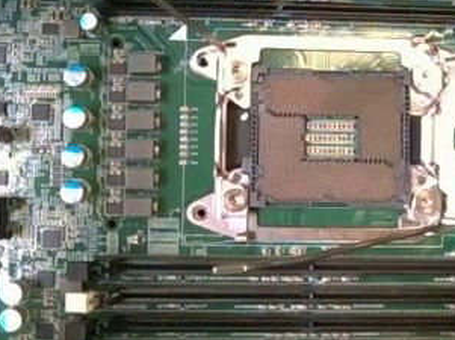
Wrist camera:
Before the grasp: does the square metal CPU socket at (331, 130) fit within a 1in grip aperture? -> no
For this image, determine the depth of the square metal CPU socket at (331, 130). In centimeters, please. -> about 22.3cm
